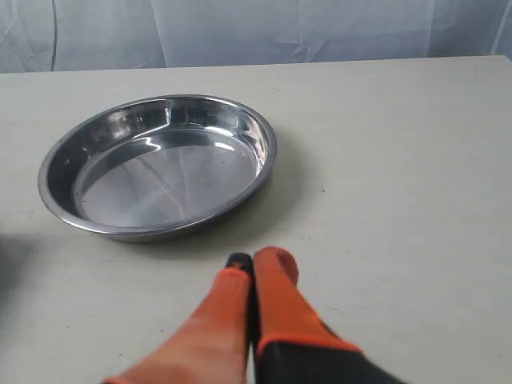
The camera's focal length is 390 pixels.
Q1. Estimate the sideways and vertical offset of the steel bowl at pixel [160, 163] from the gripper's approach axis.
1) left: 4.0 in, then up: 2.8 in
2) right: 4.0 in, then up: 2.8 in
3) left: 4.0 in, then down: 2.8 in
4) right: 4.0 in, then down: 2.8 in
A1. 3

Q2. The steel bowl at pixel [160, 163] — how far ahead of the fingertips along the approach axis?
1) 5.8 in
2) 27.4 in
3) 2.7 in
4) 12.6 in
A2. 4

